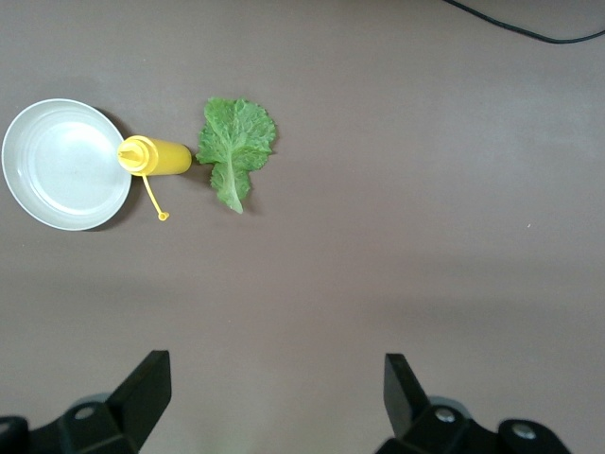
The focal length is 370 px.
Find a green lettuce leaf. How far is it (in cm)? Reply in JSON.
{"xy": [238, 132], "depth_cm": 55.0}
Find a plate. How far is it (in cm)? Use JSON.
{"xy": [66, 177], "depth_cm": 57.5}
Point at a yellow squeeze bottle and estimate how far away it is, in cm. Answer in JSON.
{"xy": [144, 156], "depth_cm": 42.5}
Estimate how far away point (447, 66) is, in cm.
54.1
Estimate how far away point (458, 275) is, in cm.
59.6
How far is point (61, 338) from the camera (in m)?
0.63
